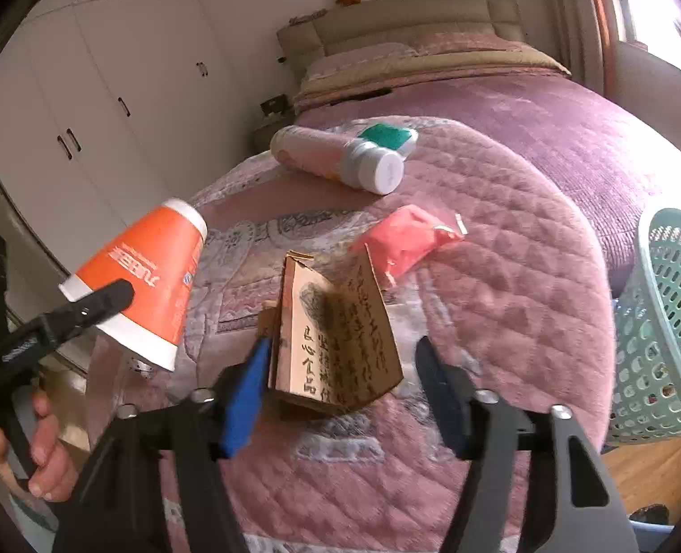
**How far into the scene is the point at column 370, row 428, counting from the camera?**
The depth is 12.3 cm.

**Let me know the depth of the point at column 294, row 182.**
Estimated at 29.9 cm.

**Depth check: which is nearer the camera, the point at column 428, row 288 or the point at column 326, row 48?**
The point at column 428, row 288 is closest.

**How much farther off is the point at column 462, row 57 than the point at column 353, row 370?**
Just about 91.2 cm.

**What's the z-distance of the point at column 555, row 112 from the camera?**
The point at column 555, row 112 sits about 62.4 cm away.

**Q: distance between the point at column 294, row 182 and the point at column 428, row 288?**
Around 20.8 cm, point to point.

